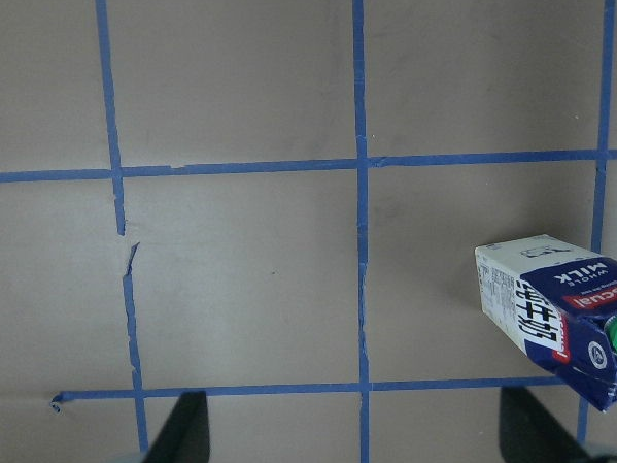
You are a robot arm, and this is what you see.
The real-world distance between point [220, 173] and point [413, 183] is approximately 191 millimeters.
From the viewpoint of this photo, point [280, 414] is 523 millimeters away.
The camera sees point [220, 173] at a depth of 475 millimeters.
The distance between the lens and point [210, 78] is 458 millimeters.
Looking through the camera, point [509, 376] is about 510 millimeters away.
